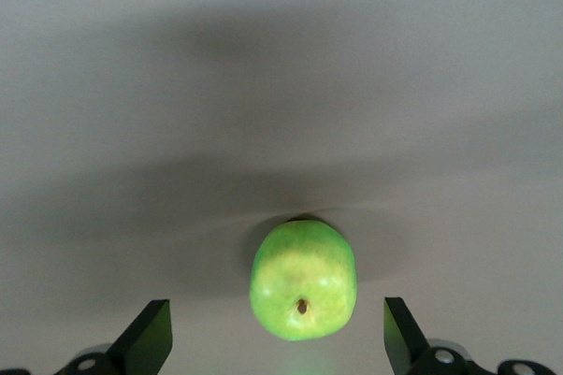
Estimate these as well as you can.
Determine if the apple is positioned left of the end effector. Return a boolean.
false
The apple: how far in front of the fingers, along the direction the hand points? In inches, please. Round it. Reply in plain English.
The approach-axis offset between the TCP and the apple is 3 inches.
